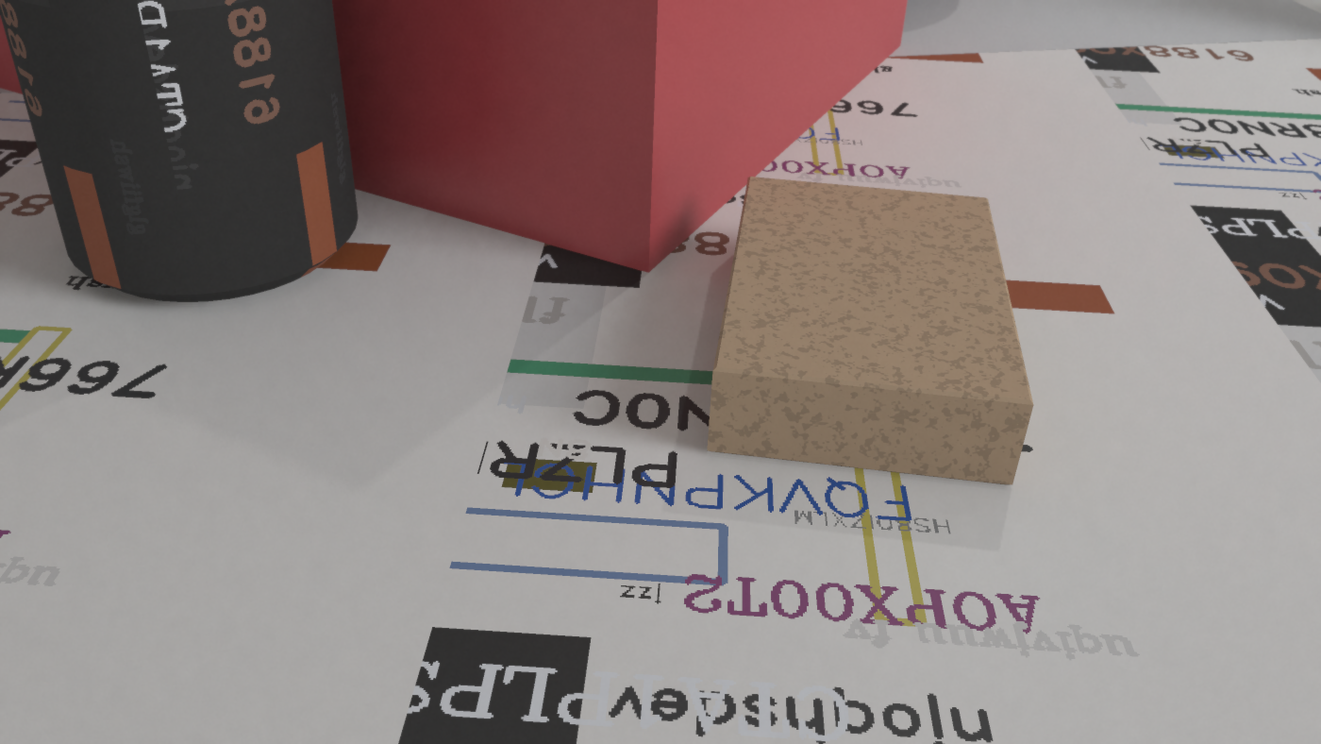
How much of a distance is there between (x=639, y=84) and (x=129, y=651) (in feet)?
0.653

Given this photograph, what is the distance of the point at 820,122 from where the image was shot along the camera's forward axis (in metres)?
0.477

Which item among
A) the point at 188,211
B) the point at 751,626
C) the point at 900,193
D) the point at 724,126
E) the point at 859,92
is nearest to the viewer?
the point at 751,626

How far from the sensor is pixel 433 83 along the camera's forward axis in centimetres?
37.0

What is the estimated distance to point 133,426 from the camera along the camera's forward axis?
0.293 meters

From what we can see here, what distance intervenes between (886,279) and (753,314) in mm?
43

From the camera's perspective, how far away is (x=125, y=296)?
1.129ft

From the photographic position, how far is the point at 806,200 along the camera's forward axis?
1.168 ft

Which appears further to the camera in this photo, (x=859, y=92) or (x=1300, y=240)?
(x=859, y=92)

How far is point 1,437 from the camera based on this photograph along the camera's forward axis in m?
0.287

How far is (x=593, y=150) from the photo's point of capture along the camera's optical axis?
354mm

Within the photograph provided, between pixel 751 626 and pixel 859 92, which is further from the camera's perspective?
pixel 859 92

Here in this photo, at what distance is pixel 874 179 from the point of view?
43.2 centimetres

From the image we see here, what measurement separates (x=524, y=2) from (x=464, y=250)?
8.1 centimetres

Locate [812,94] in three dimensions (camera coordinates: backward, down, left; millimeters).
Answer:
(-463, -110, -61)

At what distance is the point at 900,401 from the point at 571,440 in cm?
8.2

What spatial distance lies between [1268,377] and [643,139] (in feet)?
0.626

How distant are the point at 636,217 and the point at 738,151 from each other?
6.6cm

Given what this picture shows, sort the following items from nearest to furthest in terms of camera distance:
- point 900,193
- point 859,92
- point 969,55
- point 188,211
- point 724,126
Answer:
point 188,211, point 900,193, point 724,126, point 859,92, point 969,55

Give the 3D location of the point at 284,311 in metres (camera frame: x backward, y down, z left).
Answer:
(-0.341, -0.018, 0.110)

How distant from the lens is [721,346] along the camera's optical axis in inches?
11.24

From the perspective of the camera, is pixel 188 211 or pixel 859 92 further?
pixel 859 92

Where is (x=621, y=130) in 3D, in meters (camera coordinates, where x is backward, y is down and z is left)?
(-0.346, -0.072, 0.012)
